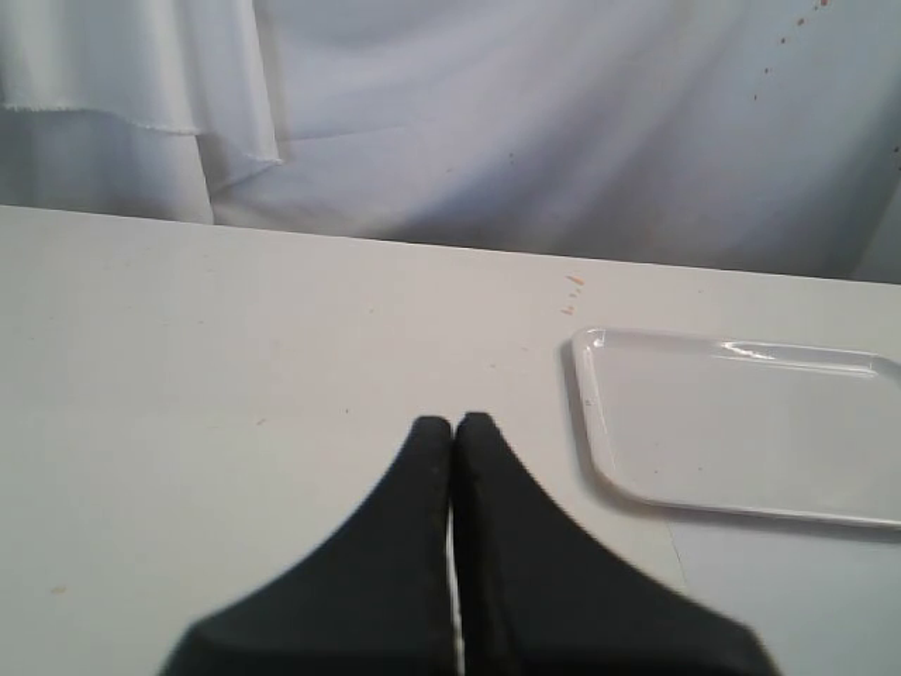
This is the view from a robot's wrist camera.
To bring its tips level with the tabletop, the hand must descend 7.9 inches.
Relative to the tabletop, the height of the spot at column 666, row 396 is 0.0 inches.
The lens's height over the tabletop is 11.1 inches.
